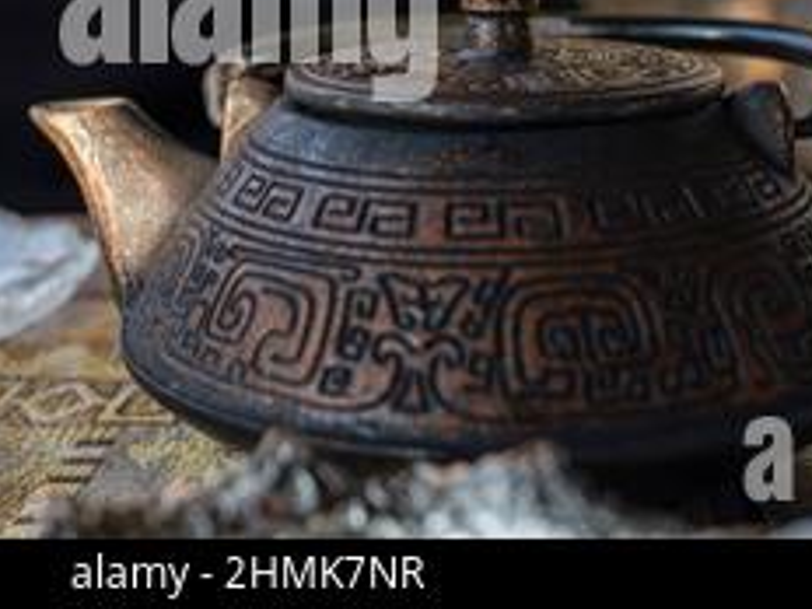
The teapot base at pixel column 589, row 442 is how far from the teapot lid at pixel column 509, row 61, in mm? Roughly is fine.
90

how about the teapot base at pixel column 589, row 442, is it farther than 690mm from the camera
No

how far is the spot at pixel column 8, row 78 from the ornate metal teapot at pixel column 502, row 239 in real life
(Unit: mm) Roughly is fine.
532

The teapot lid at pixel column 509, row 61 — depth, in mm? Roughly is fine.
528

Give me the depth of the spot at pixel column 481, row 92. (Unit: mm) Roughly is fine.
508

